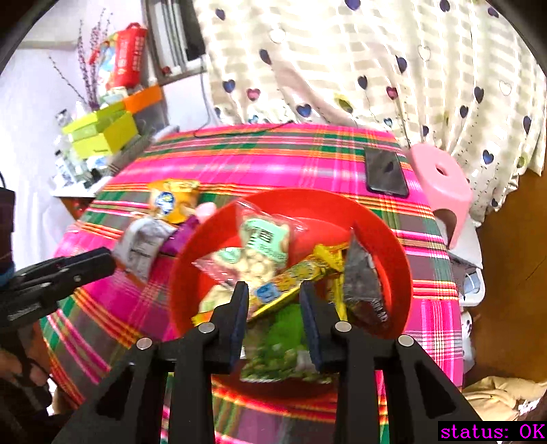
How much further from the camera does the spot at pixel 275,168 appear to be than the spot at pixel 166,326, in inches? 7.2 inches
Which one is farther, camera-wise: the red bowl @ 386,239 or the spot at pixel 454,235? the spot at pixel 454,235
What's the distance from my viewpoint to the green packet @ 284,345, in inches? 5.2 inches
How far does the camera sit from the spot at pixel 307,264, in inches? 7.0 inches
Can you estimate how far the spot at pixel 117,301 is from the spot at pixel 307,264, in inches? 10.0 inches
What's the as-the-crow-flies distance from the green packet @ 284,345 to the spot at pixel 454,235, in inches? 23.2 inches
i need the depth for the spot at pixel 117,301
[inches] 8.5 inches
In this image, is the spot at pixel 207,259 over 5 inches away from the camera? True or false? true
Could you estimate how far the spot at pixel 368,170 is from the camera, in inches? 13.2 inches
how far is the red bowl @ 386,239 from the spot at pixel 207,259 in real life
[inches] 7.0 inches
